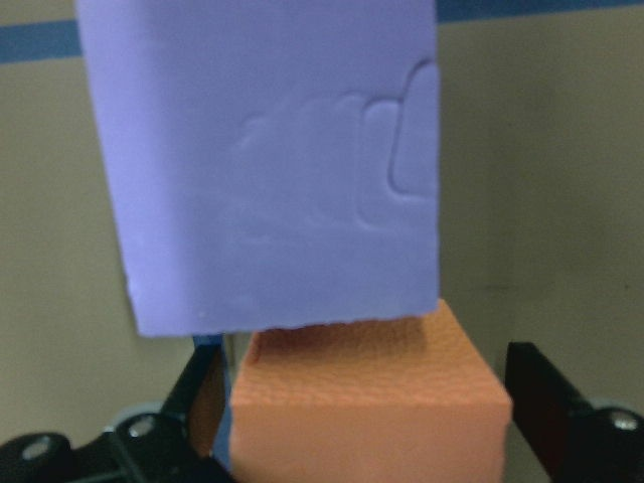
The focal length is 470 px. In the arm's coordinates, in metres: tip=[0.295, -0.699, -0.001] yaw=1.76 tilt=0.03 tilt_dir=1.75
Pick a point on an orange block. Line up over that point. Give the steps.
Orange block: at (367, 401)
Going straight down, the gripper lands at: (364, 354)
Error right in the picture ≈ -0.004 m
Error up in the picture ≈ 0.018 m, after correcting for the viewing angle (in raw pixels, the point is below the landing spot)
Picture right, in the arm's axes = (cos(yaw), sin(yaw)) = (cos(1.76), sin(1.76)) = (-0.188, 0.982)
Picture up, in the arm's axes = (-sin(yaw), cos(yaw)) = (-0.982, -0.188)
Move = error right × picture right + error up × picture up = -0.004 × (-0.188, 0.982) + 0.018 × (-0.982, -0.188) = (-0.017, -0.007) m
New position = tip + move = (0.295, -0.699) + (-0.017, -0.007) = (0.278, -0.706) m
Length of the move = √((-0.017)² + (-0.007)²) = 0.018 m
Already lined up (within 0.02 m)? 0.018 < 0.02, so yes
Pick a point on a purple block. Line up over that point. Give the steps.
Purple block: at (272, 161)
Going straight down, the gripper lands at: (364, 354)
Error right in the picture ≈ -0.021 m
Error up in the picture ≈ 0.067 m
Picture right, in the arm's axes = (cos(yaw), sin(yaw)) = (cos(1.76), sin(1.76)) = (-0.188, 0.982)
Picture up, in the arm's axes = (-sin(yaw), cos(yaw)) = (-0.982, -0.188)
Move = error right × picture right + error up × picture up = -0.021 × (-0.188, 0.982) + 0.067 × (-0.982, -0.188) = (-0.062, -0.033) m
New position = tip + move = (0.295, -0.699) + (-0.062, -0.033) = (0.233, -0.732) m
Length of the move = √((-0.062)² + (-0.033)²) = 0.070 m
Already lined up (within 0.02 m)? 0.070 ≥ 0.02, so no
